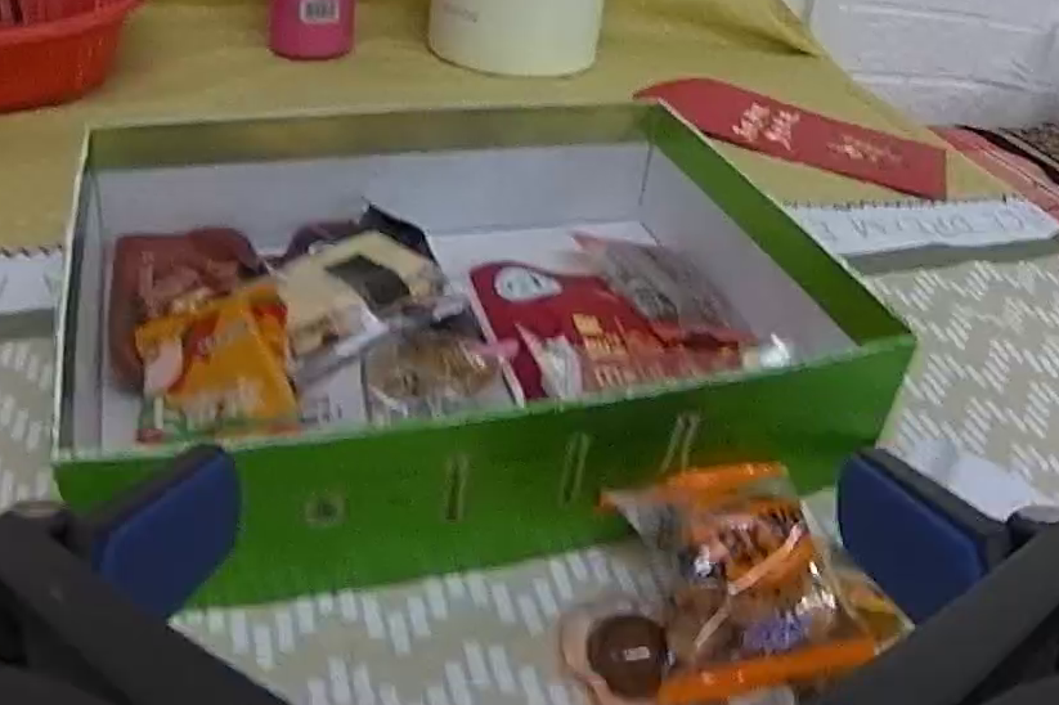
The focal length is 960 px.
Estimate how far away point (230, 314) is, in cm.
31.3
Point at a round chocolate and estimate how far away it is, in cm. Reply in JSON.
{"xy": [627, 649], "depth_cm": 25.7}
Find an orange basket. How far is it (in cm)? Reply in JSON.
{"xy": [48, 62], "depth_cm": 52.4}
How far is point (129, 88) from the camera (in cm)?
59.2
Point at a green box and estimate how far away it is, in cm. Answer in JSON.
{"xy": [384, 503], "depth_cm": 25.9}
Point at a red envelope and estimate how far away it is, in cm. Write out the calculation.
Position in the image: (734, 115)
Endpoints: (646, 88), (946, 178)
Size in the image = √((946 - 646)² + (178 - 88)²) = 313 px
True size ≈ 22.2 cm
Distance from the camera = focal length · true size / size in the image = 960 · 22.2 / 313 = 68.1 cm
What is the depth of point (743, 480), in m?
0.296
